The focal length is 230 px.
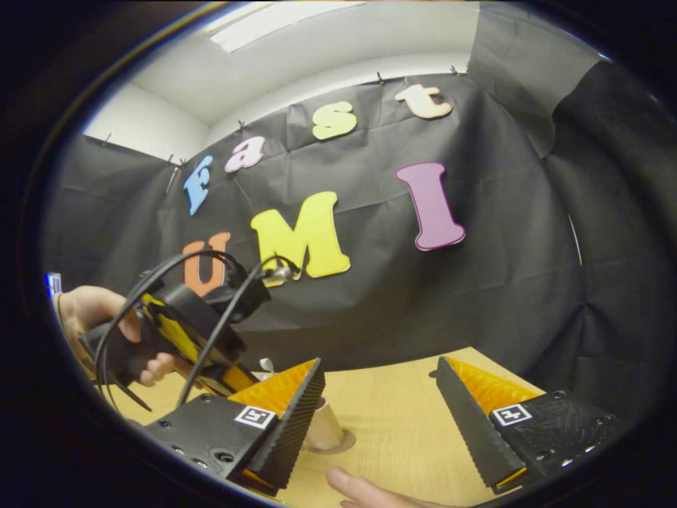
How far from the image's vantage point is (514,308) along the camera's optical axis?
0.463m

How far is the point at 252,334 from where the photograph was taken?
2.355ft

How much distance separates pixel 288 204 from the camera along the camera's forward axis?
821mm

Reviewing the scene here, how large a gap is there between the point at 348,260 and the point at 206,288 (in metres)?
0.652

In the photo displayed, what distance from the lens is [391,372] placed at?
54.9 cm

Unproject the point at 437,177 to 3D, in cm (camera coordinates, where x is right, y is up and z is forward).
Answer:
(28.7, 26.5, 59.2)

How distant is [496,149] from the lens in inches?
20.45

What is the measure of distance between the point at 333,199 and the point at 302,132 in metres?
0.493

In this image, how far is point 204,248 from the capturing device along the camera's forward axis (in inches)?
36.63

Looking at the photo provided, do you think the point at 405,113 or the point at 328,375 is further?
the point at 405,113

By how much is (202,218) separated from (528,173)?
1.379 m

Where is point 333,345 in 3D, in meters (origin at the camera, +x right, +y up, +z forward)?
(-0.024, -0.322, 0.653)

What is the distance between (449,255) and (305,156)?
2.373ft

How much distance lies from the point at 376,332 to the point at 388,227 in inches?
13.99

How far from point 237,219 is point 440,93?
1.078 meters

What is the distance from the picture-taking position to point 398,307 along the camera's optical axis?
608 mm

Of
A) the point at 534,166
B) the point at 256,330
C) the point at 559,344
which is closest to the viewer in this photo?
the point at 559,344

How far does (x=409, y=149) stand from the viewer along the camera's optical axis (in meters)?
0.678

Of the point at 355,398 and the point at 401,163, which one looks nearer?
the point at 355,398

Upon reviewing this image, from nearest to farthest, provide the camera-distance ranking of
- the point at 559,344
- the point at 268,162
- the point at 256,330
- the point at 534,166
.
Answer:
the point at 559,344
the point at 534,166
the point at 256,330
the point at 268,162

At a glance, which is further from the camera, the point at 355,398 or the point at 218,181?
the point at 218,181

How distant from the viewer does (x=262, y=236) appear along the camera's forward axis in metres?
0.820

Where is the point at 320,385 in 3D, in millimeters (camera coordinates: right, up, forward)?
(-16, -98, 126)
